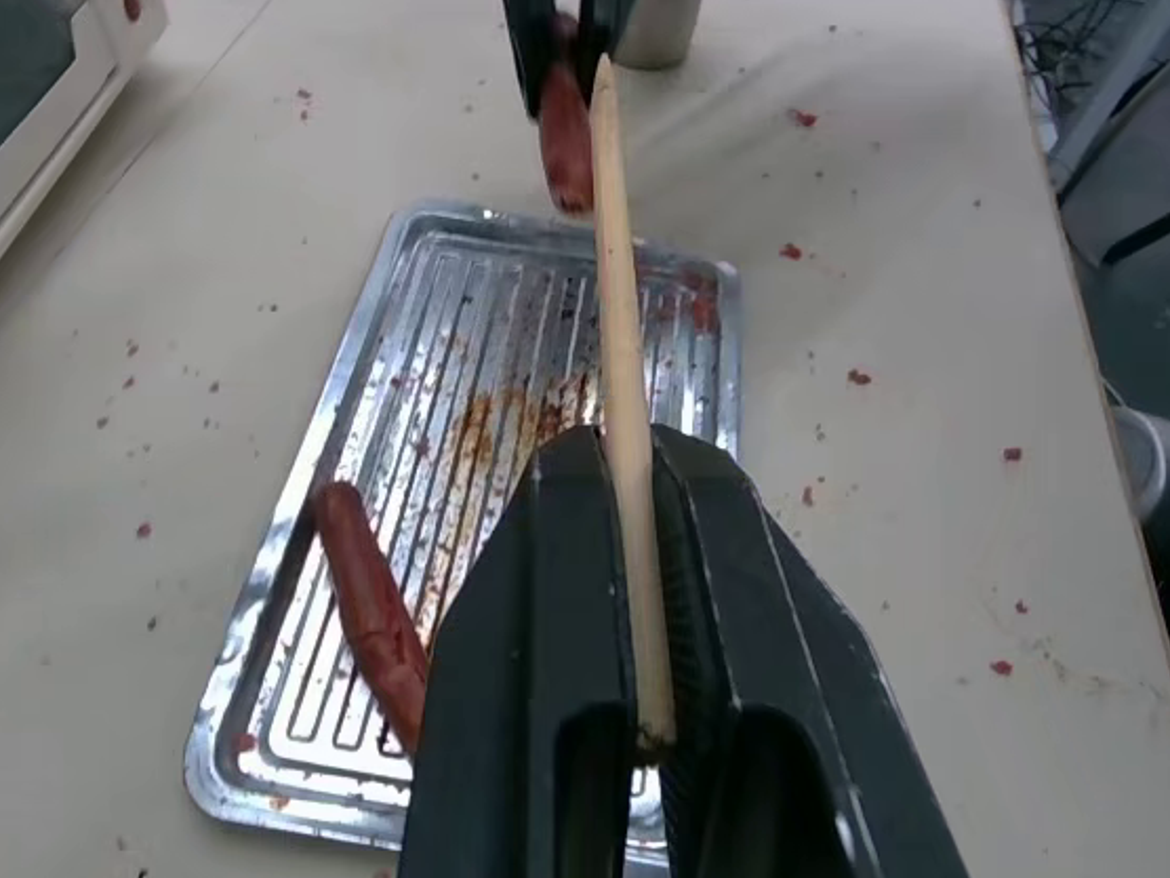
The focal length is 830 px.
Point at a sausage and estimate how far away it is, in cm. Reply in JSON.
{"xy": [384, 643], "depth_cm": 21.6}
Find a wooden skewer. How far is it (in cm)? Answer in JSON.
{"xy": [628, 439], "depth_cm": 8.8}
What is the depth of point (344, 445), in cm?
26.7
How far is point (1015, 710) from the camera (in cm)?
21.9
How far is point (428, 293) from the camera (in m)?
0.310
